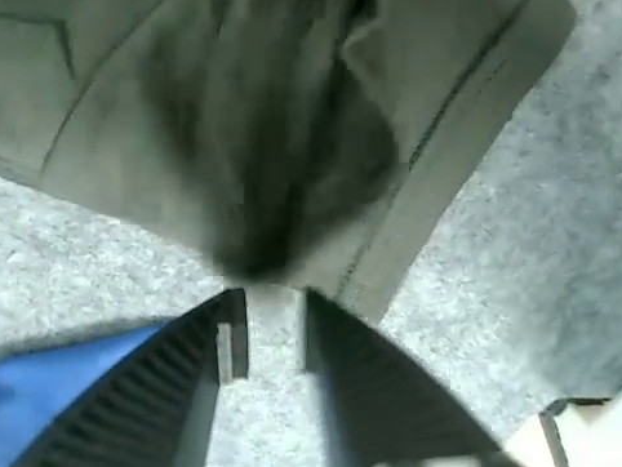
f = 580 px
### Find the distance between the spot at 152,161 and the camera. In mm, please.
164 mm

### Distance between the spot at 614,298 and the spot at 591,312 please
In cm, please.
0.9 cm

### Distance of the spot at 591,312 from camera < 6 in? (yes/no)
no

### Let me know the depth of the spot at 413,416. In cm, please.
9.3 cm

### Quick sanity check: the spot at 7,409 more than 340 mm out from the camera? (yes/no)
no

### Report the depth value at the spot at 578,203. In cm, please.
19.6 cm

